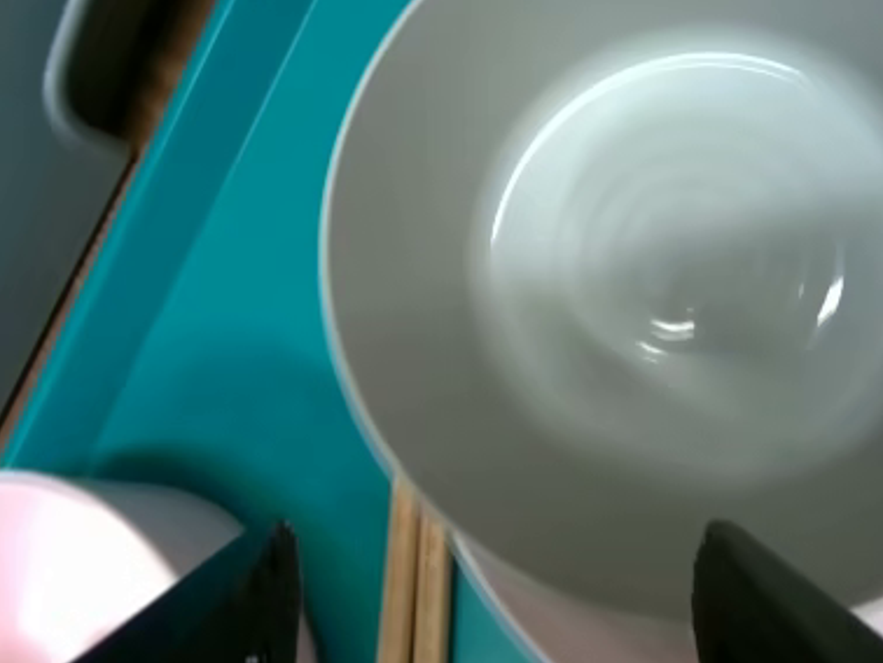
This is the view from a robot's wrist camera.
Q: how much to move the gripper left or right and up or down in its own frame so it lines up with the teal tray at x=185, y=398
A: Shift 8.4 cm to the left and 4.2 cm down.
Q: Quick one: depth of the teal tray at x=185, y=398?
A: That's 20.4 cm.
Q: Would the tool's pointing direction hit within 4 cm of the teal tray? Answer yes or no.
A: No.
